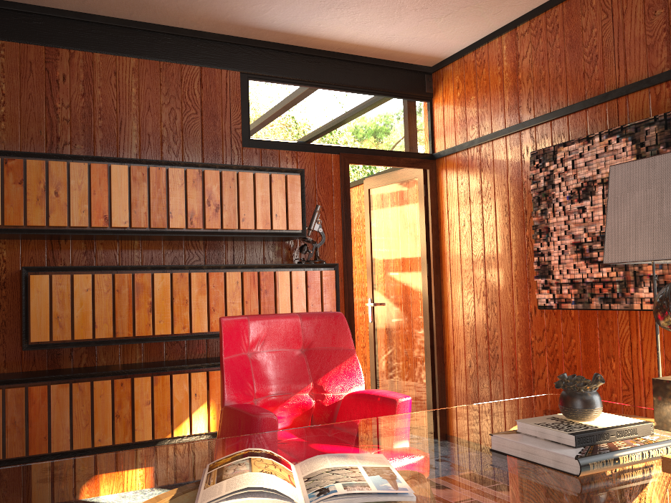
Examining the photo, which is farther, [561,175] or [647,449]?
[561,175]

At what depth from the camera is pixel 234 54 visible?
3799 mm

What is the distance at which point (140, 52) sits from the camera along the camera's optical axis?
11.6 feet

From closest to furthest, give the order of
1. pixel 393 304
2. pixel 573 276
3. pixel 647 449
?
pixel 647 449 → pixel 573 276 → pixel 393 304

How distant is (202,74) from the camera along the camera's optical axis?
3.71 metres

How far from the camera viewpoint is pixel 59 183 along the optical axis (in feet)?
9.91

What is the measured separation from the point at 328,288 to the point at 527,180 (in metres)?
1.29

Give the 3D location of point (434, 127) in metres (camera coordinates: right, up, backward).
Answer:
(0.69, 0.86, -4.43)

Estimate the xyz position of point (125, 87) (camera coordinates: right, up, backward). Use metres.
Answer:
(-1.16, 0.91, -3.50)

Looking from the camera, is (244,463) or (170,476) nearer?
(244,463)

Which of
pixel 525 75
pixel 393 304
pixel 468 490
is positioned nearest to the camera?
pixel 468 490

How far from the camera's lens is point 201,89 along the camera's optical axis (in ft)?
12.1

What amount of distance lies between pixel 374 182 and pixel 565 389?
3404 mm

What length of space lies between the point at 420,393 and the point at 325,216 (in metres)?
1.45

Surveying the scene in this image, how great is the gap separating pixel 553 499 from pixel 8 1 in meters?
3.40

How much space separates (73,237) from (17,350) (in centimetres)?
63

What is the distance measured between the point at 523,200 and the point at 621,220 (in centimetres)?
196

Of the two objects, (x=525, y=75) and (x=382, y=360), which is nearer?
(x=525, y=75)

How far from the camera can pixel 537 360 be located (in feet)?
11.7

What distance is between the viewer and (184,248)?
3.59 meters

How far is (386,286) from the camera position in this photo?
4.75 metres

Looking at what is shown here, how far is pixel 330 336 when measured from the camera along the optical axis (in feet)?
8.79

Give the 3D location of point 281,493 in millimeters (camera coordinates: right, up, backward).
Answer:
(-102, -456, -1192)
